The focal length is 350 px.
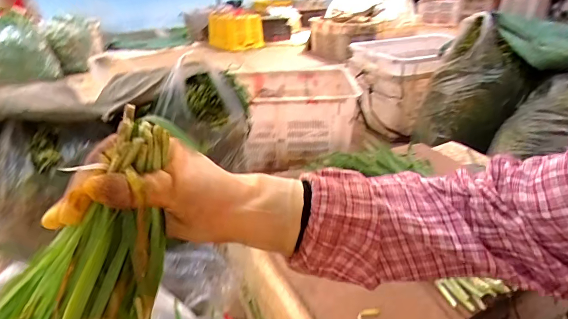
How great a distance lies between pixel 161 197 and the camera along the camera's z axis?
248 mm

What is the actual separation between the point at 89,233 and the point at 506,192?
32.7 centimetres

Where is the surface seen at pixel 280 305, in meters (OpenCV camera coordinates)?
(-0.005, 0.224, 0.532)

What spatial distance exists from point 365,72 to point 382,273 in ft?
5.014

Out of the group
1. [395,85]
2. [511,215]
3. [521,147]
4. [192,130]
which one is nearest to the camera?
[511,215]

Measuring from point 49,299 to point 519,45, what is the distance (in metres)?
1.323

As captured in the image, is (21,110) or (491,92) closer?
(21,110)

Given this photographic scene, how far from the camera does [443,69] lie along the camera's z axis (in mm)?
1427

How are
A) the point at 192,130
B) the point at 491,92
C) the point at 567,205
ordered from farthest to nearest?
the point at 491,92
the point at 192,130
the point at 567,205

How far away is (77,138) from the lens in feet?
2.511

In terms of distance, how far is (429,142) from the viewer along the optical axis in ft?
5.058

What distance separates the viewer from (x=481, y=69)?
1.307 m

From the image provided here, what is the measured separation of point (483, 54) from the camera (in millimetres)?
1286

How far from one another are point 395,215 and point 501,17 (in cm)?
124.2

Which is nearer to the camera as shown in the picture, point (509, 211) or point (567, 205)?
point (567, 205)

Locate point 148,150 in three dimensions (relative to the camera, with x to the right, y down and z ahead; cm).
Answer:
(-9.9, -0.6, 25.3)

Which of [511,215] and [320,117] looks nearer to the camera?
[511,215]

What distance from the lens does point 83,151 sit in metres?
0.739

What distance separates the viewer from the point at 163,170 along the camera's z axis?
261mm

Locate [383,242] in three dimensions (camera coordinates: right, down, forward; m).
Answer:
(0.088, 0.073, 0.305)

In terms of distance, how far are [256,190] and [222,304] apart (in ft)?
2.158

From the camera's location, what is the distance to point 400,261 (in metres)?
0.312

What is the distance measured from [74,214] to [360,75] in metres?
1.640
